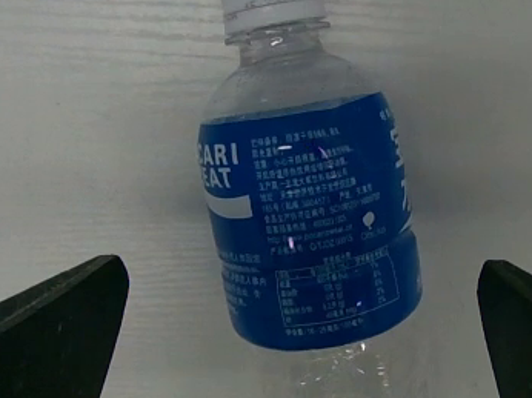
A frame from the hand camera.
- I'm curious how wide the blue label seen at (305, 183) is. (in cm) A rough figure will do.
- 6cm
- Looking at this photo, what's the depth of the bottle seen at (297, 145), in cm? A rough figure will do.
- 16cm
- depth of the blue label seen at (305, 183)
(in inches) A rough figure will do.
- 6in
